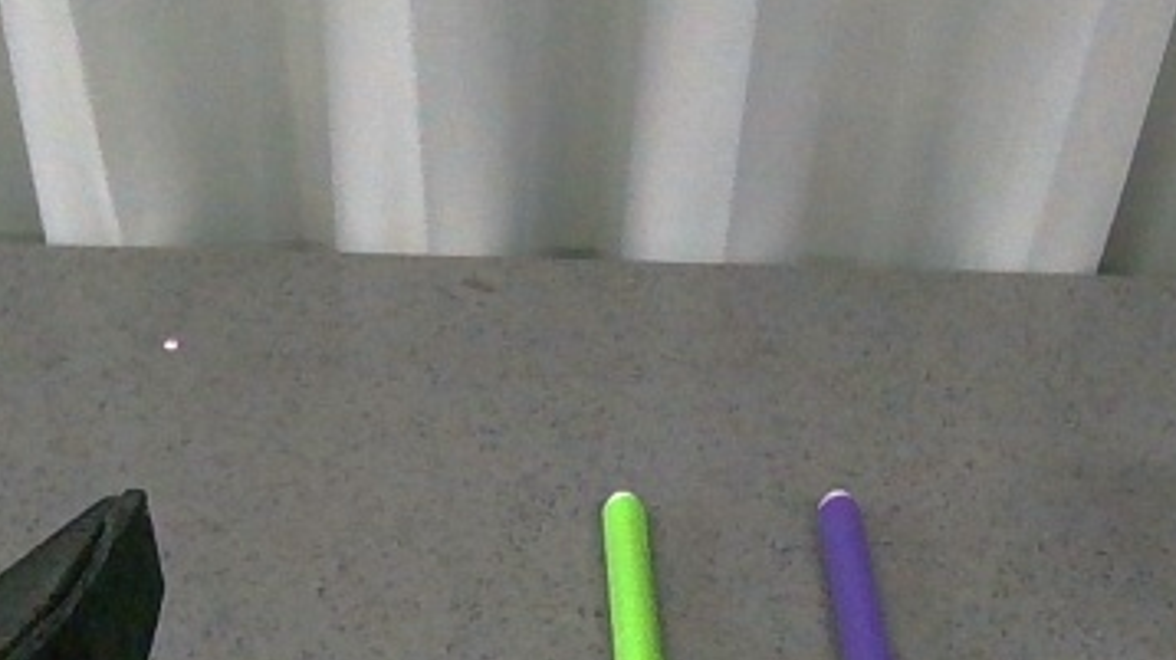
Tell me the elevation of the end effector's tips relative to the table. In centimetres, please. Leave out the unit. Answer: 26.1
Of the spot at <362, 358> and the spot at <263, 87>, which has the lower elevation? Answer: spot at <362, 358>
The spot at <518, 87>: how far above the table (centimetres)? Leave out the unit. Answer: 8.7
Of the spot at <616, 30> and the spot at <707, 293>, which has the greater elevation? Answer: spot at <616, 30>
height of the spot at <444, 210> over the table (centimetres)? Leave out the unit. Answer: 2.8
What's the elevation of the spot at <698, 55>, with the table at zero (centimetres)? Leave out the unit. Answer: 11.5
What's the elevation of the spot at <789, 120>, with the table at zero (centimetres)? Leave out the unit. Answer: 7.8
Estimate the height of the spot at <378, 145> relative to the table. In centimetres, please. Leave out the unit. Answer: 6.3
